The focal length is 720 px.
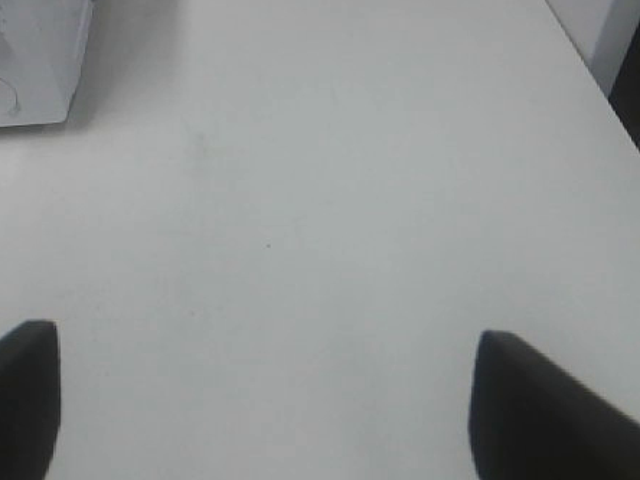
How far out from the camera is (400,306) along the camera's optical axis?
42.3 centimetres

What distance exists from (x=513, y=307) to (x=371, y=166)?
0.447 feet

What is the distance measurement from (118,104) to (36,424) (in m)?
0.461

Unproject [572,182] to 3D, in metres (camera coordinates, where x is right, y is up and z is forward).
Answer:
(0.167, 0.039, 0.491)

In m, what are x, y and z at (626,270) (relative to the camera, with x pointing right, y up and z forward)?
(0.181, -0.017, 0.445)

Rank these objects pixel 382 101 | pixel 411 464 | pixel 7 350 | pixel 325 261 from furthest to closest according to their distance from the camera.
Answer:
pixel 382 101 > pixel 325 261 > pixel 411 464 > pixel 7 350

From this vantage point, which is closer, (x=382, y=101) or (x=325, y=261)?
(x=325, y=261)

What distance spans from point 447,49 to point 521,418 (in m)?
0.513

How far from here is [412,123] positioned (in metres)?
0.525

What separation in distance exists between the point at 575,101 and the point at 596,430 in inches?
19.41

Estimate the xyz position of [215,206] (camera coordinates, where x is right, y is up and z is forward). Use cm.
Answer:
(-6.9, 2.2, 46.9)

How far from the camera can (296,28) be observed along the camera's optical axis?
1.970 feet

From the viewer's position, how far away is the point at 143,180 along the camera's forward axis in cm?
48.3

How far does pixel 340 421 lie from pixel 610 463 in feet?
0.983

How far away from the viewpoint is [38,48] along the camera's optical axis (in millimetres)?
448

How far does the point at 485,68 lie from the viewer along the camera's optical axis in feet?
1.865

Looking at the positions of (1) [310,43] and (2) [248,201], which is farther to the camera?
(1) [310,43]

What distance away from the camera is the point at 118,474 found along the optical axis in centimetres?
35.7

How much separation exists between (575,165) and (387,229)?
14.4cm

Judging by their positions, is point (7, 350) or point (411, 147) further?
point (411, 147)

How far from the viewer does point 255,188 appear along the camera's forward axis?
481mm

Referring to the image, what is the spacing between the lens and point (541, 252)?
451mm

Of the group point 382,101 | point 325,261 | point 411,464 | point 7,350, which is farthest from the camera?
point 382,101
